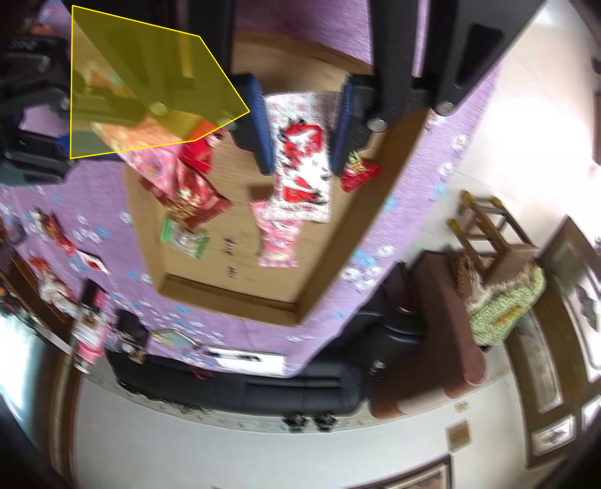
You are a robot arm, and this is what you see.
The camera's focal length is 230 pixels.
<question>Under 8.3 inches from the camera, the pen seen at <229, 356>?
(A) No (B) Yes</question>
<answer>A</answer>
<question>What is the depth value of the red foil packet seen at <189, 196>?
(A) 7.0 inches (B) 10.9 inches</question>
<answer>A</answer>
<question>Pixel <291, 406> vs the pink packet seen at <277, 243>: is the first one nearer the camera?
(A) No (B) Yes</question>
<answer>A</answer>
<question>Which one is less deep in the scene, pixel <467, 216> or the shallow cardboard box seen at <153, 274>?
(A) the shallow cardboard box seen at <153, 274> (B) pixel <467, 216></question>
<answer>A</answer>
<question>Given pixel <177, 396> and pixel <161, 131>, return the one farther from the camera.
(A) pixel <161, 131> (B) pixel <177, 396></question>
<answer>B</answer>
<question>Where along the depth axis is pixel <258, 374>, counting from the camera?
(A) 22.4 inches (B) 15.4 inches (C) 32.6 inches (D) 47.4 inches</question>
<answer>A</answer>
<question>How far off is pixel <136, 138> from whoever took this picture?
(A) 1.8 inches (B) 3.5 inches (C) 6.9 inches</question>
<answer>B</answer>
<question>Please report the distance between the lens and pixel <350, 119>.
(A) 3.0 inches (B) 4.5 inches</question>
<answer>A</answer>
